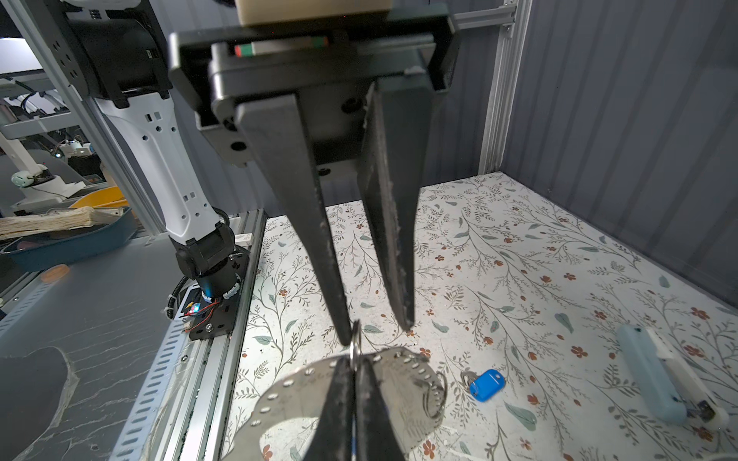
tip-to-blue-tagged key offset = Right: 6.6 inches, down: 8.8 inches and forward: 5.5 inches.
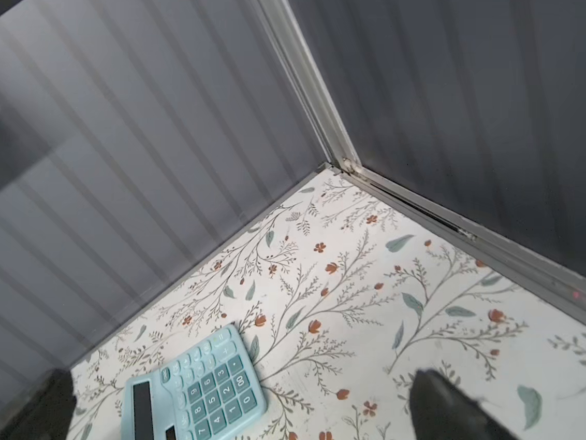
tip-to-teal calculator offset = Left: 2.1 inches, down: 10.6 inches and forward: 6.8 inches.
